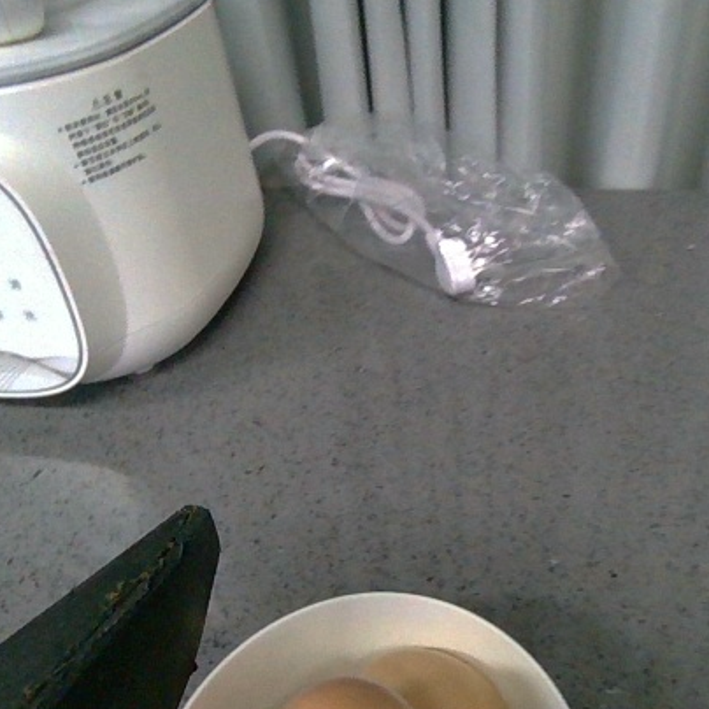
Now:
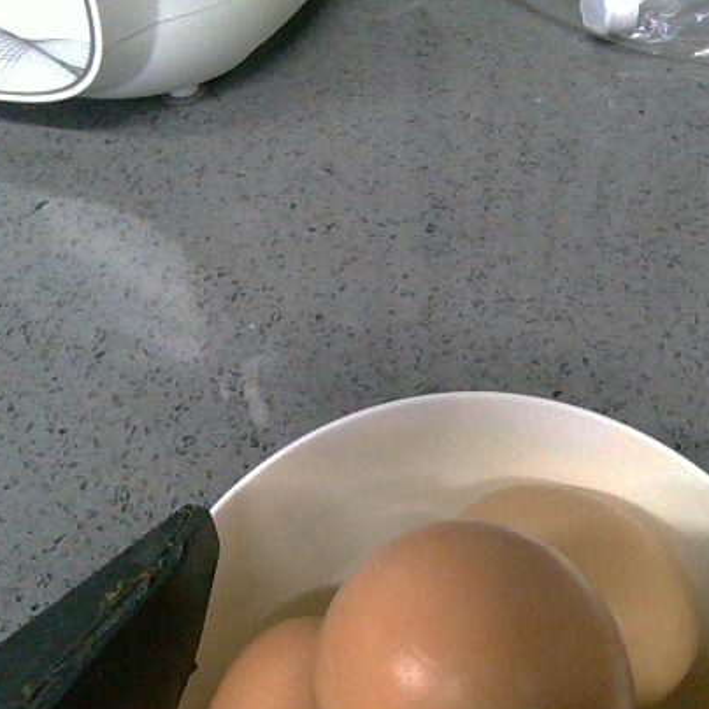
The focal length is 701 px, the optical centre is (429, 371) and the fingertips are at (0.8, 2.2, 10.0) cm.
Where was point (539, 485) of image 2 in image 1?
[407, 651]
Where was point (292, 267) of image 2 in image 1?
[235, 504]
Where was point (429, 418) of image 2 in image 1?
[332, 618]
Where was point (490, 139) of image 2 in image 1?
[376, 385]
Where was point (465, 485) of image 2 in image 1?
[362, 656]
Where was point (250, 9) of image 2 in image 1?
[192, 311]
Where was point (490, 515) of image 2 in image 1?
[374, 671]
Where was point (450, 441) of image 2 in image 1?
[348, 627]
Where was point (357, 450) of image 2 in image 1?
[287, 645]
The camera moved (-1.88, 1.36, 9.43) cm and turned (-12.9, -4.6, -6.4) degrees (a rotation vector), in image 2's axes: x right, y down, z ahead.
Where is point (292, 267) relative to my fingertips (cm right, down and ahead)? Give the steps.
Same point in image 1: (235, 504)
Lens distortion: small
Without the rotation = (235, 504) rotated by (12.9, 4.6, 6.4) degrees = (292, 325)
Shift in y = 325 - 267 = 58 px
Pixels from centre = 325 - 371 = -46 px
Depth = (focal length · move down - pixels from centre · move ahead) / shift = (701 · 1.36 - (-46) · 9.43) / 58 = (953.36 - (-433.78)) / 58 = 1387.14 / 58 = 23.9 cm
Right of the camera = (x - centre x) · depth / focal length = (292 - 429) · 23.9 / 701 = -4.7 cm
Down from the camera = (y - centre y) · depth / focal length = (267 - 371) · 23.9 / 701 = -3.5 cm
Offset = (right, down, depth) - fingertips = (-4.7, -3.5, 23.9) - (0.8, 2.2, 10.0) = (-5.5, -5.7, 13.9) cm
If I closed now, would that point be between the fingertips? no
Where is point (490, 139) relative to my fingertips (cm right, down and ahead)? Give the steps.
Same point in image 1: (376, 385)
Lens distortion: small
Without the rotation = (376, 385) rotated by (12.9, 4.6, 6.4) degrees = (440, 223)
Shift in y = 223 - 139 = 84 px
Pixels from centre = 223 - 371 = -148 px
Depth = (focal length · move down - pixels from centre · move ahead) / shift = (701 · 1.36 - (-148) · 9.43) / 84 = (953.36 - (-1395.64)) / 84 = 2349 / 84 = 28.0 cm
Right of the camera = (x - centre x) · depth / focal length = (490 - 429) · 28.0 / 701 = 2.4 cm
Down from the camera = (y - centre y) · depth / focal length = (139 - 371) · 28.0 / 701 = -9.3 cm
Offset = (right, down, depth) - fingertips = (2.4, -9.3, 28.0) - (0.8, 2.2, 10.0) = (1.6, -11.5, 18.0) cm
If I closed now, would that point be between the fingertips? no
